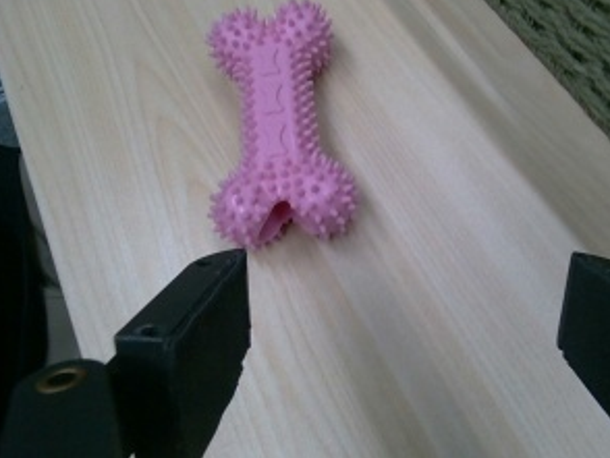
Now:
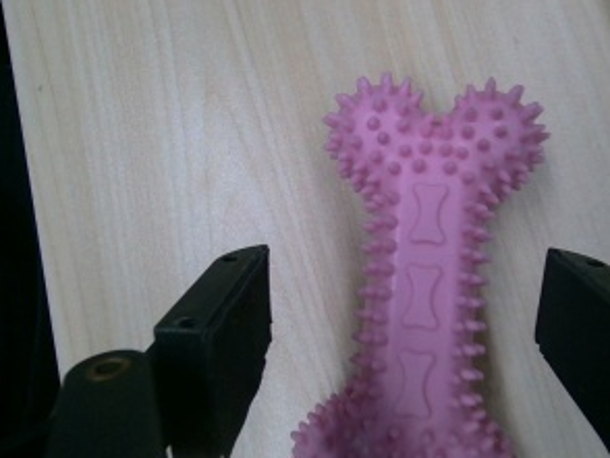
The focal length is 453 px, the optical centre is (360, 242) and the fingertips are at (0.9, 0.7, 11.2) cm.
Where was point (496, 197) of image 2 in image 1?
[311, 54]
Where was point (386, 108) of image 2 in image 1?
[237, 20]
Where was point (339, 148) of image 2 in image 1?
[215, 49]
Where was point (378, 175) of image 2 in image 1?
[238, 53]
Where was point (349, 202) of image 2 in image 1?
[230, 89]
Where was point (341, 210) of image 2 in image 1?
[230, 105]
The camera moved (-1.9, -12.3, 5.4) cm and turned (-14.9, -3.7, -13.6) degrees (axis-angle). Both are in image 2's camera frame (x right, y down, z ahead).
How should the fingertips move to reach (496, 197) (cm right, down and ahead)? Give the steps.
Match in image 1: (311, 54)
Lens distortion: small
Corrected for the turn = (311, 54) rotated by (14.9, 3.7, 13.6) degrees = (403, -107)
Disparity in y = -107 - 197 = -304 px
Pixels from centre = -107 - 242 = -349 px
Depth = (focal length * move down - pixels from centre * move ahead) / disparity = (453 * (-12.3) - (-349) * 5.4) / (-304) = (-5571.9 - (-1884.6)) / (-304) = -3687.3 / (-304) = 12.1 cm
Right of the camera = (x - centre x) * depth / focal length = (496 - 360) * 12.1 / 453 = 3.6 cm
Down from the camera = (y - centre y) * depth / focal length = (197 - 242) * 12.1 / 453 = -1.2 cm
From the fingertips = (right, down, depth) - fingertips = (3.6, -1.2, 12.1) - (0.9, 0.7, 11.2) = (2.7, -1.9, 0.9) cm
Between the fingers? maybe
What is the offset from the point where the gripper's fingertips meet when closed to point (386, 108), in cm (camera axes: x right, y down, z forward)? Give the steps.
Match in image 1: (237, 20)
Lens distortion: small
Corrected for the turn = (237, 20) rotated by (14.9, 3.7, 13.6) degrees = (328, -172)
Disparity in y = -172 - 108 = -280 px
Pixels from centre = -172 - 242 = -414 px
Depth = (focal length * move down - pixels from centre * move ahead) / disparity = (453 * (-12.3) - (-414) * 5.4) / (-280) = (-5571.9 - (-2235.6)) / (-280) = -3336.3 / (-280) = 11.9 cm
Right of the camera = (x - centre x) * depth / focal length = (386 - 360) * 11.9 / 453 = 0.7 cm
Down from the camera = (y - centre y) * depth / focal length = (108 - 242) * 11.9 / 453 = -3.5 cm
From the fingertips = (right, down, depth) - fingertips = (0.7, -3.5, 11.9) - (0.9, 0.7, 11.2) = (-0.2, -4.2, 0.7) cm
Between the fingers? no
